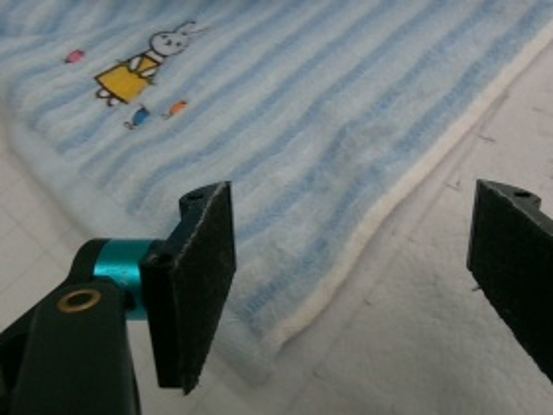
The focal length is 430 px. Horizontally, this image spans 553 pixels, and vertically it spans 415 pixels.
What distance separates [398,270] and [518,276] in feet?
0.156

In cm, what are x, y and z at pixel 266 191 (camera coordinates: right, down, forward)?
(-0.3, -0.5, 14.6)

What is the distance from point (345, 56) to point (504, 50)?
6.3cm

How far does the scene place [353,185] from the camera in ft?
0.461

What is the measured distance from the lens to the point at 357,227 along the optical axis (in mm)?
132

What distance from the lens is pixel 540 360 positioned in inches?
2.78

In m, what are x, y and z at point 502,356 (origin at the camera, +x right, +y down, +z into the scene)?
(0.057, 0.038, 0.104)

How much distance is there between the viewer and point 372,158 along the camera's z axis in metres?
0.145

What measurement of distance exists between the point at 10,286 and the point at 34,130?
0.073 meters

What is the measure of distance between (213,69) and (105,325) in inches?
5.78

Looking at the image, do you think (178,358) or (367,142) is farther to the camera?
(367,142)

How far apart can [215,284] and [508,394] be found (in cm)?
7.6

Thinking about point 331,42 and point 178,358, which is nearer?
point 178,358

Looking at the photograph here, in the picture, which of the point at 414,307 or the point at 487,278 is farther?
the point at 414,307

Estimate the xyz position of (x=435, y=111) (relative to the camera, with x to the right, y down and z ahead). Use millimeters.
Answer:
(58, -35, 150)

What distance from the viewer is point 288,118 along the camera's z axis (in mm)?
162

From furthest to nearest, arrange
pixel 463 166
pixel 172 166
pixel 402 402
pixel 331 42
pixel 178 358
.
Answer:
pixel 331 42
pixel 172 166
pixel 463 166
pixel 402 402
pixel 178 358

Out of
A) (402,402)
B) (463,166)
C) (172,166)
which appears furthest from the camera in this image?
(172,166)

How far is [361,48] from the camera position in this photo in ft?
0.576

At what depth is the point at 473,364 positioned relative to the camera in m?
0.105

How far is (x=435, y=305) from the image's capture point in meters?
0.115

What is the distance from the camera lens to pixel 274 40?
0.190 m

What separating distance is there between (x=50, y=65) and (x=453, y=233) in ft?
0.629
